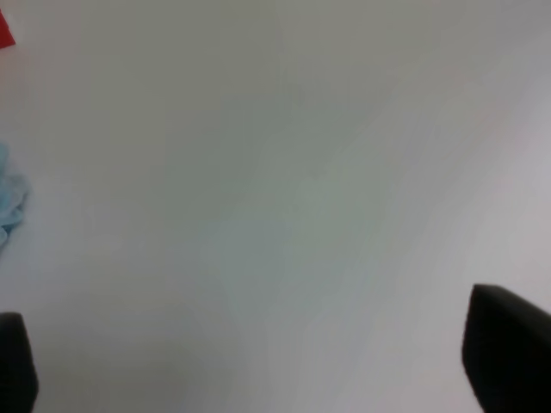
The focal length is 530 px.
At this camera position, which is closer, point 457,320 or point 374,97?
point 457,320

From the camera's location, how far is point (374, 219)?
1.396 ft

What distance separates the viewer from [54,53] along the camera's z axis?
531 mm

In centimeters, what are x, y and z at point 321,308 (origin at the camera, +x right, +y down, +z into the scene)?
(3.0, 6.6, 38.5)

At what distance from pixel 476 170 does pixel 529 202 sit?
0.048m

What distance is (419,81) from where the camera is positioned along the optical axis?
1.670ft

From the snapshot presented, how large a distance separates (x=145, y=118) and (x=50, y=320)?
199 millimetres

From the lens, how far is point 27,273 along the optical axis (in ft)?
1.318

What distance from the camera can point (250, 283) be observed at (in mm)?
396

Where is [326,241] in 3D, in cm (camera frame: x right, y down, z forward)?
(3.6, 1.9, 41.5)

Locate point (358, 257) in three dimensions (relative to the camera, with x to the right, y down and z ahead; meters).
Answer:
(0.060, 0.031, 0.407)

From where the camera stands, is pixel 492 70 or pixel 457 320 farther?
pixel 492 70

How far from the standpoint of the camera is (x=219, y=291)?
0.393m

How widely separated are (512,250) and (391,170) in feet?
0.376

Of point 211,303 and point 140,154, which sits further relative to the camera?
point 140,154

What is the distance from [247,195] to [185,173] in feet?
0.192

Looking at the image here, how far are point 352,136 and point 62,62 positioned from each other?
295 millimetres

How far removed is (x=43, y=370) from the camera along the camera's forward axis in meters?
0.362

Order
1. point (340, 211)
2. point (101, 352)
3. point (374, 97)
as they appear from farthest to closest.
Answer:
point (374, 97), point (340, 211), point (101, 352)

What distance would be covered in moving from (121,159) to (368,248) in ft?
0.735

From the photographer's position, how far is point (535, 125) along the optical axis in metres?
0.478

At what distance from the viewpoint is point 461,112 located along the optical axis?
1.598ft

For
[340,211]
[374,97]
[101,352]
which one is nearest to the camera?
[101,352]
